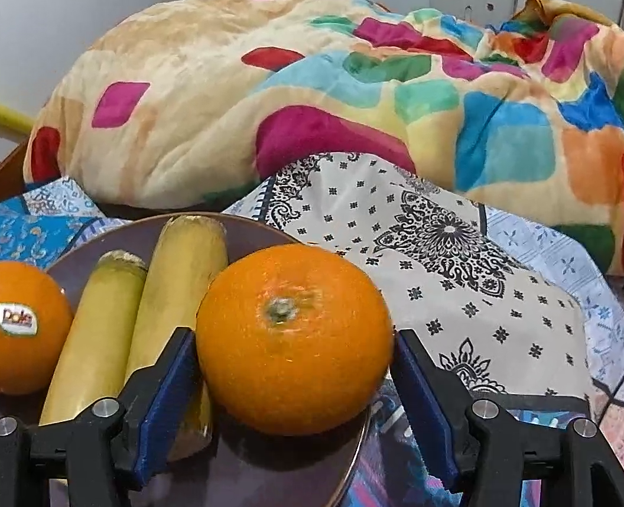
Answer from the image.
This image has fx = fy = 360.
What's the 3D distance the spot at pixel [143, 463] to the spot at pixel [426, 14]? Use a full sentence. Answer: The Euclidean distance from the spot at pixel [143, 463] to the spot at pixel [426, 14] measures 96 centimetres.
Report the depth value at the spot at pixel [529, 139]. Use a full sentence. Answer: The range from the camera to the spot at pixel [529, 139] is 33 centimetres.
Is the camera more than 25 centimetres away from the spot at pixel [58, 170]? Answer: Yes.
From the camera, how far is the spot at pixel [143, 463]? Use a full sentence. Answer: The camera is separated from the spot at pixel [143, 463] by 6 centimetres.
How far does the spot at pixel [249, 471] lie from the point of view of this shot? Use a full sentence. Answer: The range from the camera to the spot at pixel [249, 471] is 11 centimetres.
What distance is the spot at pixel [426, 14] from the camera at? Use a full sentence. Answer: The photo places the spot at pixel [426, 14] at a depth of 72 centimetres.
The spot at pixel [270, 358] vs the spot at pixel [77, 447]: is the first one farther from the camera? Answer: Yes.
